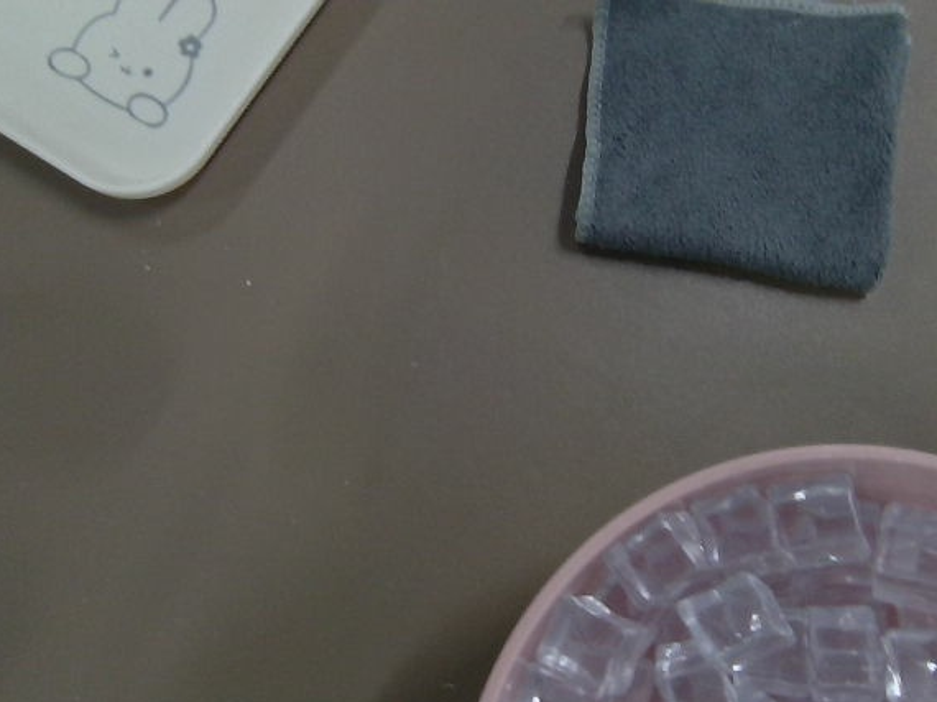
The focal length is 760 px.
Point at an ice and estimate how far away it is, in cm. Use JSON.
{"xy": [819, 526], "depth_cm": 21.9}
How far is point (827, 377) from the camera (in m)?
0.300
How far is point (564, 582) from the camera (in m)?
0.191
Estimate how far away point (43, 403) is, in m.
0.300
